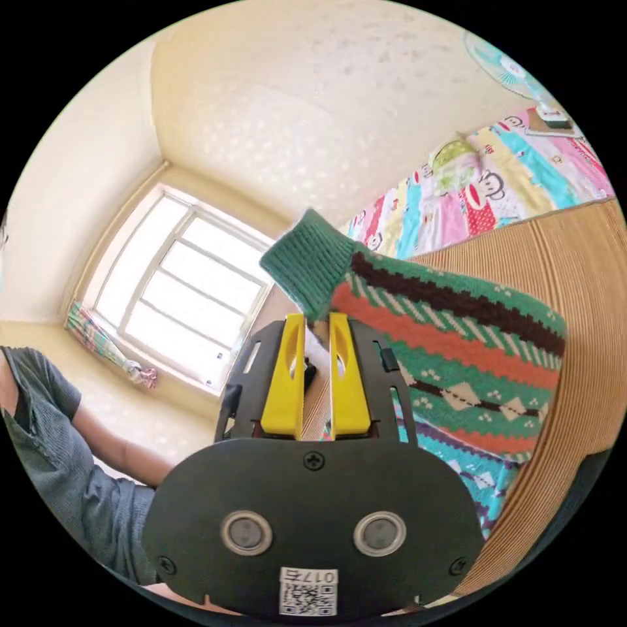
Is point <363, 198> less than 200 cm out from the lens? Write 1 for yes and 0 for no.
1

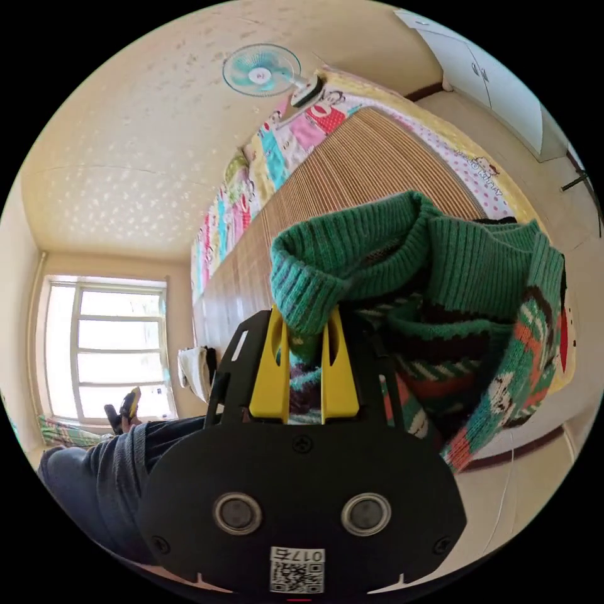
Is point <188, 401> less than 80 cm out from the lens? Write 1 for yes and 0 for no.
0

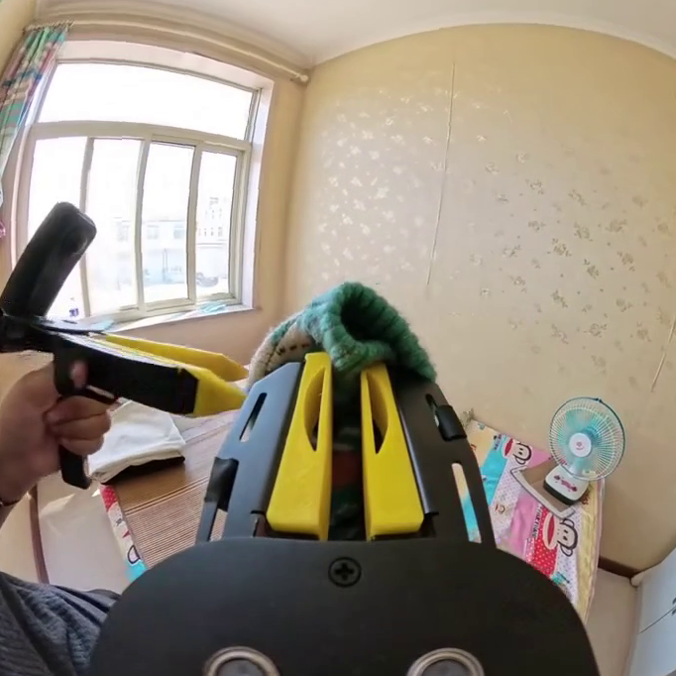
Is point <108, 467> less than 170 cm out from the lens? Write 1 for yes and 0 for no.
1

